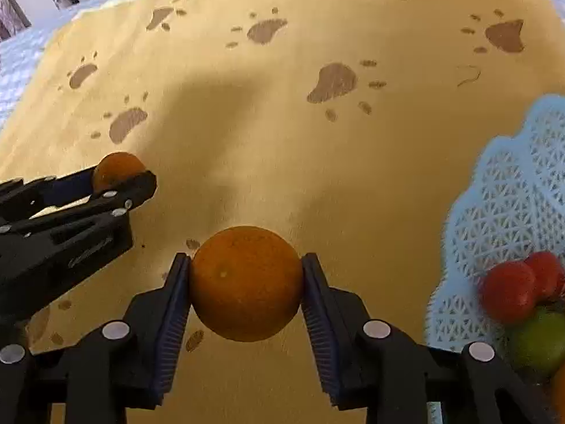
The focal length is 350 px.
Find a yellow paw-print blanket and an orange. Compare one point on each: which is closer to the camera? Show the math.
Yellow paw-print blanket: at (325, 102), depth ~ 24.4 cm
Orange: at (245, 277), depth ~ 10.1 cm
Comparison: 10.1 < 24.4
Closer to the camera: orange
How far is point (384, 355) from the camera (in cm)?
6.7
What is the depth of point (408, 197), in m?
0.183
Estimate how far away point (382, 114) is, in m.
0.219
